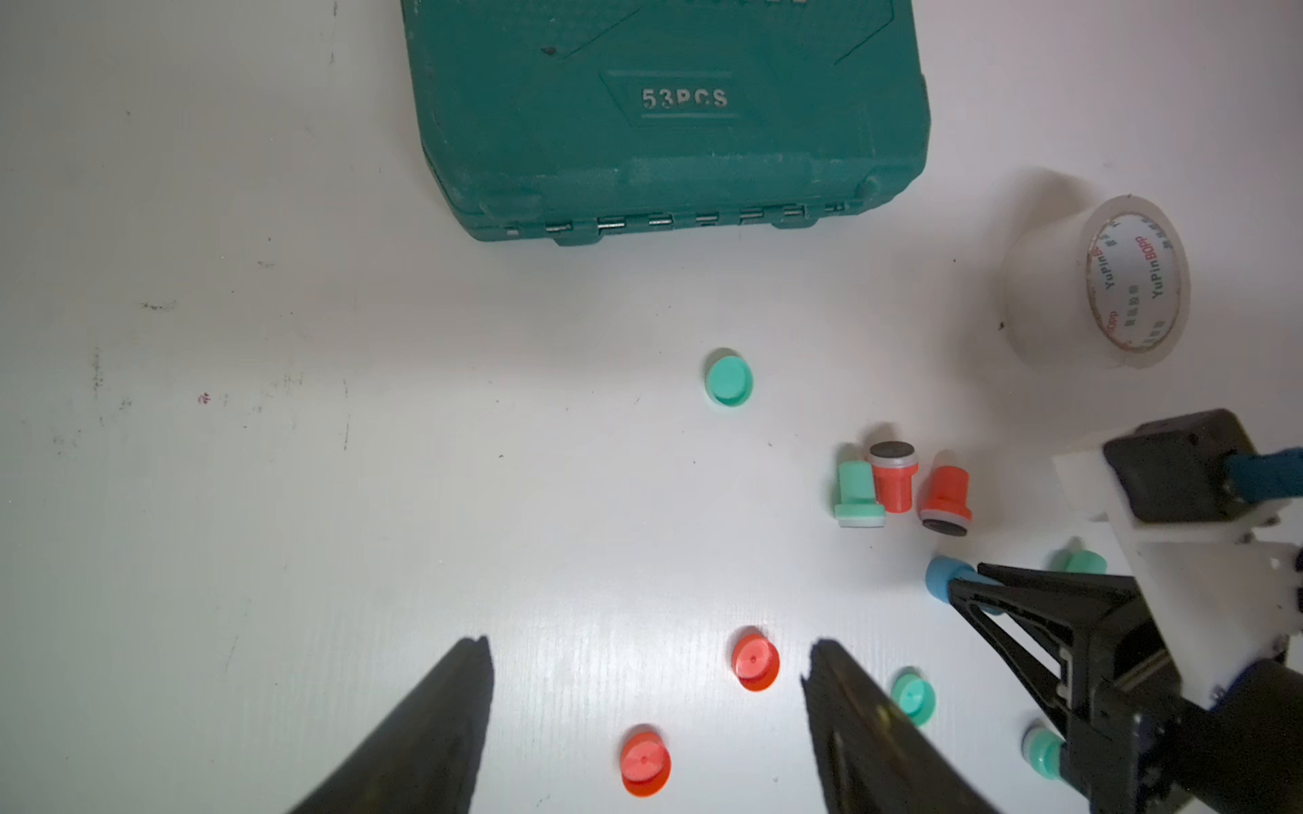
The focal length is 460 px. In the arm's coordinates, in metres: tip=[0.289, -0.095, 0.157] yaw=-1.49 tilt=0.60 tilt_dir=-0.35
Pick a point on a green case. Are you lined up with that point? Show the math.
Green case: at (608, 117)
Where the gripper would land if lowered straight down: (572, 532)
Error right in the image ≈ 0.008 m
Error up in the image ≈ 0.172 m
Image right, in the arm's axes = (cos(yaw), sin(yaw)) = (cos(-1.49), sin(-1.49)) = (0.081, -0.997)
Image up, in the arm's axes = (-sin(yaw), cos(yaw)) = (0.997, 0.081)
Move = error right × image right + error up × image up = 0.008 × (0.081, -0.997) + 0.172 × (0.997, 0.081) = (0.172, 0.006) m
New position = tip + move = (0.289, -0.095) + (0.172, 0.006) = (0.461, -0.089) m
Length of the move = √(0.172² + 0.006²) = 0.172 m
Lined up (within 0.02 m)? 0.172 ≥ 0.02, so no
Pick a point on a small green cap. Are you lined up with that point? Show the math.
Small green cap: at (730, 374)
Where the gripper would land if lowered straight down: (572, 532)
Error right in the image ≈ 0.087 m
Error up in the image ≈ 0.079 m
Image right, in the arm's axes = (cos(yaw), sin(yaw)) = (cos(-1.49), sin(-1.49)) = (0.081, -0.997)
Image up, in the arm's axes = (-sin(yaw), cos(yaw)) = (0.997, 0.081)
Move = error right × image right + error up × image up = 0.087 × (0.081, -0.997) + 0.079 × (0.997, 0.081) = (0.086, -0.080) m
New position = tip + move = (0.289, -0.095) + (0.086, -0.080) = (0.375, -0.175) m
Length of the move = √(0.086² + (-0.080)²) = 0.117 m
Lined up (within 0.02 m)? 0.117 ≥ 0.02, so no
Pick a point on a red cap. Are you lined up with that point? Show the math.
Red cap: at (645, 756)
Where the gripper would land if lowered straight down: (572, 532)
Error right in the image ≈ 0.038 m
Error up in the image ≈ -0.110 m
Image right, in the arm's axes = (cos(yaw), sin(yaw)) = (cos(-1.49), sin(-1.49)) = (0.081, -0.997)
Image up, in the arm's axes = (-sin(yaw), cos(yaw)) = (0.997, 0.081)
Move = error right × image right + error up × image up = 0.038 × (0.081, -0.997) + (-0.110) × (0.997, 0.081) = (-0.107, -0.047) m
New position = tip + move = (0.289, -0.095) + (-0.107, -0.047) = (0.182, -0.142) m
Length of the move = √((-0.107)² + (-0.047)²) = 0.117 m
Lined up (within 0.02 m)? 0.117 ≥ 0.02, so no
